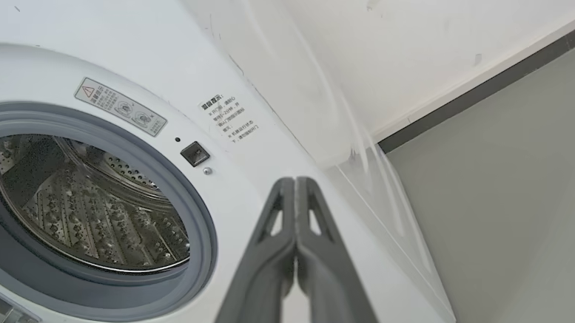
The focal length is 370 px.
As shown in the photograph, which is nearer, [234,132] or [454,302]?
[234,132]

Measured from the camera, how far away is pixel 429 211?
0.788 metres

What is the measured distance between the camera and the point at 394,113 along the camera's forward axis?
38.61 inches

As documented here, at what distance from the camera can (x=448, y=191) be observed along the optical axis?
2.611 feet

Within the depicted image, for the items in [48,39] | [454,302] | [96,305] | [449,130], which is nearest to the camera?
[48,39]

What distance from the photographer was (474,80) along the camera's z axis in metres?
0.901

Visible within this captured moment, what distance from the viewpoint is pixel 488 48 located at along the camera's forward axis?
34.47 inches

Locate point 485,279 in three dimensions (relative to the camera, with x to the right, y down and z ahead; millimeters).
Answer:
(331, 197, 601)

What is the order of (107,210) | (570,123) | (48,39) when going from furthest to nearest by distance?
(107,210), (570,123), (48,39)

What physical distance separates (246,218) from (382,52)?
0.652 meters

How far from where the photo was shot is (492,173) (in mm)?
750

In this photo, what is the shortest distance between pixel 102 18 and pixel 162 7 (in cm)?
5.1

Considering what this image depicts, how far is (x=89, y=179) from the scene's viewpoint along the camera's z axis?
0.821m

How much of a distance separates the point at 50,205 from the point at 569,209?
91.6cm

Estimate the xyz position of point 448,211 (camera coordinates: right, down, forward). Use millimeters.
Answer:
(335, 102, 756)

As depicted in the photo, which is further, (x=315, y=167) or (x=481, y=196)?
(x=481, y=196)

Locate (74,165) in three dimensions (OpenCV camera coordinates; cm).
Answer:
(-47.3, 0.9, 81.1)

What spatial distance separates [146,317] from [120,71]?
1.235 ft

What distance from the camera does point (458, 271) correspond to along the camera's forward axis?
0.642m

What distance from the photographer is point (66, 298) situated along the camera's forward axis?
524mm

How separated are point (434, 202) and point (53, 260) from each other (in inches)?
28.71

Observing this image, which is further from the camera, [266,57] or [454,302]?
[454,302]

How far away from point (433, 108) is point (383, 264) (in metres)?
0.647
